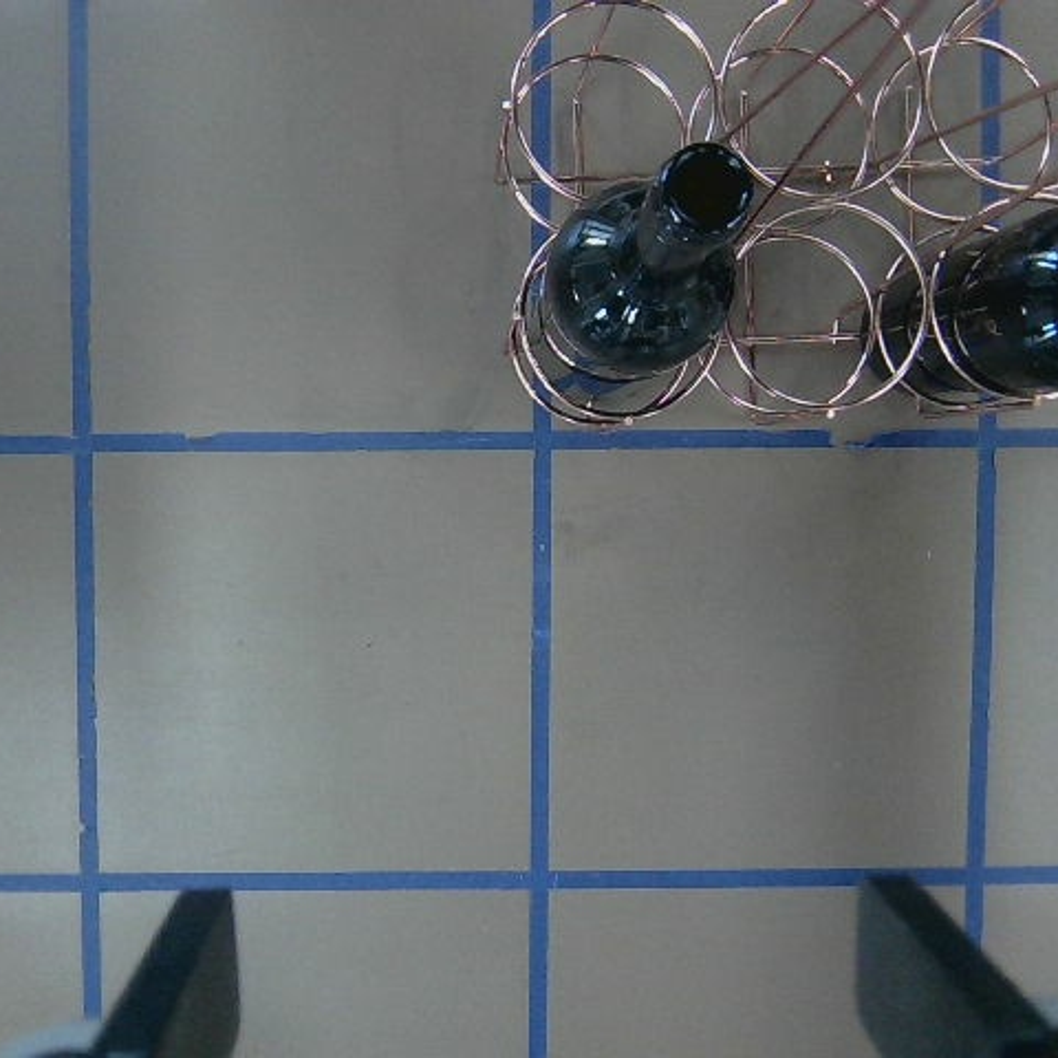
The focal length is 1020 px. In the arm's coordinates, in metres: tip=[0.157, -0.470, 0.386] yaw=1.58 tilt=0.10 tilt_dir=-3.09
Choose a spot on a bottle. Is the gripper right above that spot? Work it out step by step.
Bottle: pixel (1048, 307)
Where the gripper would land: (492, 638)
Error right in the image ≈ 0.206 m
Error up in the image ≈ 0.138 m
Image right, in the arm's axes = (cos(yaw), sin(yaw)) = (cos(1.58), sin(1.58)) = (-0.009, 1.000)
Image up, in the arm's axes = (-sin(yaw), cos(yaw)) = (-1.000, -0.009)
Move = error right × image right + error up × image up = 0.206 × (-0.009, 1.000) + 0.138 × (-1.000, -0.009) = (-0.140, 0.205) m
Goal = tip + move = (0.157, -0.470) + (-0.140, 0.205) = (0.017, -0.265) m
Length of the move = √((-0.140)² + 0.205²) = 0.248 m
Lined up (within 0.02 m)? 0.248 ≥ 0.02, so no
